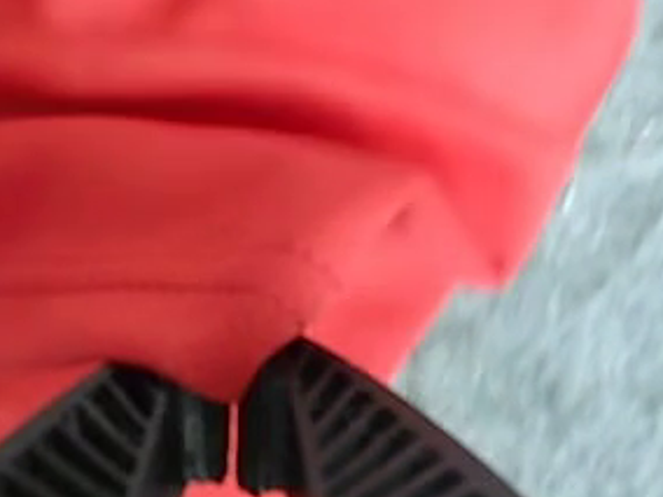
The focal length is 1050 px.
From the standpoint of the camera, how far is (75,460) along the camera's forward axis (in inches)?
4.03

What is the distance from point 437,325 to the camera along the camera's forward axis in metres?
0.180

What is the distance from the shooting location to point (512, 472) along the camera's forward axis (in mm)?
179

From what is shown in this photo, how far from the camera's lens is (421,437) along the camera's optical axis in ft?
0.346

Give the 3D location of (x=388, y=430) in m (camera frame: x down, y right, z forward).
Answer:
(0.018, 0.006, 0.107)

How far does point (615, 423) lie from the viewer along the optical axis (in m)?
0.179

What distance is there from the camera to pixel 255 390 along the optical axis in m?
0.122

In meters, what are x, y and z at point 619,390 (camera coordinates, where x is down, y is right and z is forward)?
(0.024, 0.049, 0.180)

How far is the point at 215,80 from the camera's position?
147mm

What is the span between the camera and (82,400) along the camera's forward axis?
11.0 cm

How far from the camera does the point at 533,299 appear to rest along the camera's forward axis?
7.12 inches
